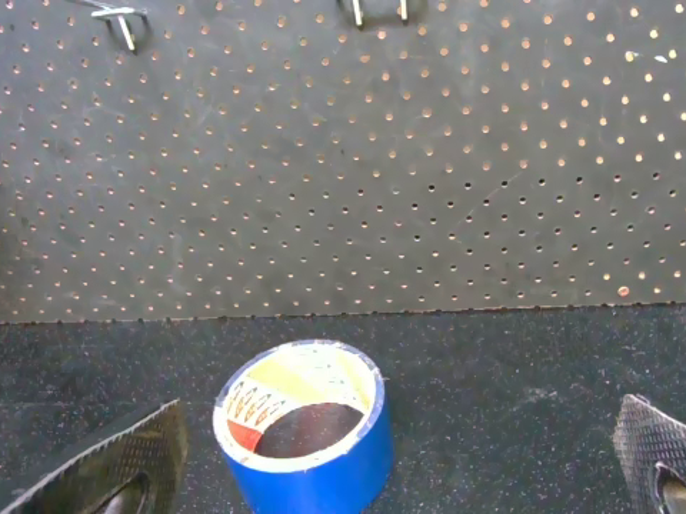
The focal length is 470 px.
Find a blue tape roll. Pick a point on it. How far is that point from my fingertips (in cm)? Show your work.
Where the fingertips would meet: at (403, 405), depth ~ 9.9 cm
Blue tape roll: at (336, 486), depth ~ 21.9 cm
Ahead = object depth - fingertip depth = 21.9 - 9.9 = 12.0 cm
Right of the fingertips ~ -3.1 cm
Down from the fingertips ~ 7.5 cm
Distance = sqrt(ahead**2 + right**2 + down**2) = sqrt(12.0**2 + (-3.1)**2 + 7.5**2) = 14.5 cm
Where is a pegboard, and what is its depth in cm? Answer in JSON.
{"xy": [510, 152], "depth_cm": 31.6}
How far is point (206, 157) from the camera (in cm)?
33.9
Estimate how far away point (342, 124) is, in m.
0.32
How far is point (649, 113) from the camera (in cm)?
29.7
